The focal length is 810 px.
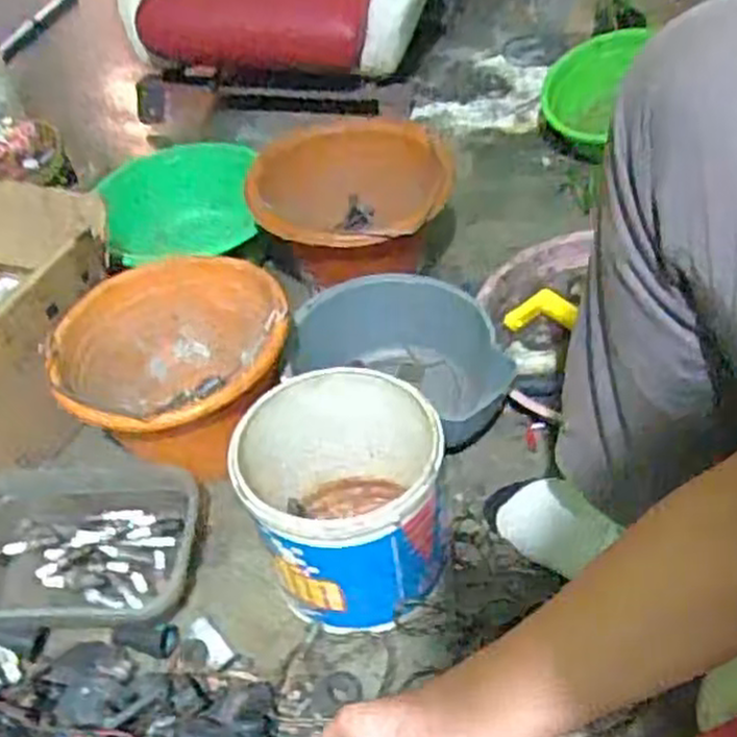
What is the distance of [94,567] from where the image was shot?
82.6cm

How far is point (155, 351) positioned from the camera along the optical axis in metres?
1.00

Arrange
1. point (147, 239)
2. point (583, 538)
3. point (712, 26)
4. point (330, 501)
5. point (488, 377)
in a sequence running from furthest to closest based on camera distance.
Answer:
point (147, 239)
point (488, 377)
point (330, 501)
point (583, 538)
point (712, 26)

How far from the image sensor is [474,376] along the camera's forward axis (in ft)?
3.31

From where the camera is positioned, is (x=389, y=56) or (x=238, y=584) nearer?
(x=238, y=584)

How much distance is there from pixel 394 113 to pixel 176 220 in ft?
1.48

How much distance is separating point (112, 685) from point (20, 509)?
10.37 inches

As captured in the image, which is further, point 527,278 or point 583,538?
point 527,278

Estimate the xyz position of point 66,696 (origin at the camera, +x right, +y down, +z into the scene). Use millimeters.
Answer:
(-269, 293, 704)

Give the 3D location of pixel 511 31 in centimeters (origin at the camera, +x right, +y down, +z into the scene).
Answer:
(26.5, -61.0, 156.5)

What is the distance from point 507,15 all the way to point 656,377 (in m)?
1.22

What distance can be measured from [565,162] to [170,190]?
0.58 meters

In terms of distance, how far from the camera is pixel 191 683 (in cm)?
72.0

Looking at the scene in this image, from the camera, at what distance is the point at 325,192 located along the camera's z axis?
111.7 centimetres

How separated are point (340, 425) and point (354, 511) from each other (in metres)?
0.13

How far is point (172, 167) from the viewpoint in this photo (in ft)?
3.91

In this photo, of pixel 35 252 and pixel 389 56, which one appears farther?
pixel 389 56

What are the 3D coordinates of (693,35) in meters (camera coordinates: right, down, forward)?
(0.175, -0.177, 0.453)

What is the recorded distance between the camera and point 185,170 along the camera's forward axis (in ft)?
3.96

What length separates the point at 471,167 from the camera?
1.23m

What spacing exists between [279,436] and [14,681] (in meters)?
0.34

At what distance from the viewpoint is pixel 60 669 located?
74.1 centimetres

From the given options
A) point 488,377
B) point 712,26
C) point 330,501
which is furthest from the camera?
point 488,377
